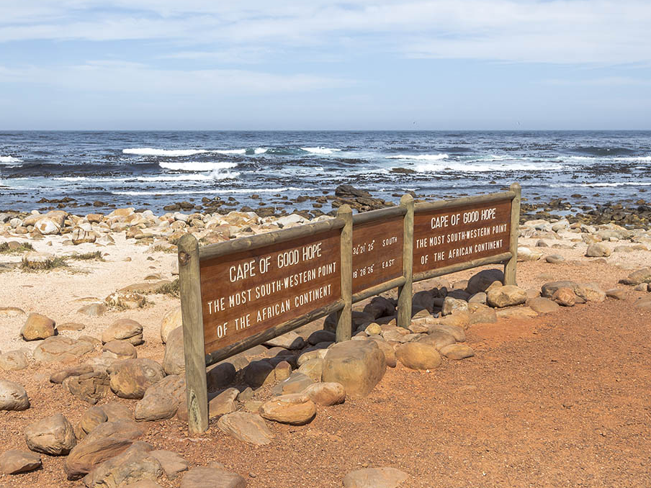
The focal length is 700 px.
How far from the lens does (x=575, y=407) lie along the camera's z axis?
5318 mm

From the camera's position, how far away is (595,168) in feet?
160

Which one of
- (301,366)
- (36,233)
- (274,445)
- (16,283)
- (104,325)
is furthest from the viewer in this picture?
(36,233)

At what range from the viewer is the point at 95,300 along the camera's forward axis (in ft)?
31.9

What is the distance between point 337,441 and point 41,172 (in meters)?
43.1

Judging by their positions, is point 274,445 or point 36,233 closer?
point 274,445

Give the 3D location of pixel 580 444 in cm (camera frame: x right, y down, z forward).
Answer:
(169, 133, 472)

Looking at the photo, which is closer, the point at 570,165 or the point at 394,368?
the point at 394,368

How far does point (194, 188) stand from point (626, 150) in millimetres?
49908

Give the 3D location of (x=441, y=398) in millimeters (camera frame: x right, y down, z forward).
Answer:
(916, 1221, 5548)

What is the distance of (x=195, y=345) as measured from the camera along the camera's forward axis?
4772 millimetres

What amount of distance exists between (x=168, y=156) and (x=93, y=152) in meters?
7.56

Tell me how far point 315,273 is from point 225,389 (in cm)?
126

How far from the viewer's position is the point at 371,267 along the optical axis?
6.93m

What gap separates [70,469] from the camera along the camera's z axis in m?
4.47

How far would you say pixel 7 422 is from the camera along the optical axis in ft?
18.0

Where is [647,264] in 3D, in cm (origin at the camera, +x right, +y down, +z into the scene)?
(547, 36, 1229)

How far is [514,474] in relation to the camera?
432cm

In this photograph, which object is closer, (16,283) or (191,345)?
(191,345)

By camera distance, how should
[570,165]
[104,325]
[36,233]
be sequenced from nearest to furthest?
[104,325] < [36,233] < [570,165]

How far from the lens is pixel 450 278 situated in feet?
35.8

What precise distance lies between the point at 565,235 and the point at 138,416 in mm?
14248

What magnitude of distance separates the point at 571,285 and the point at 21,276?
8.36 metres
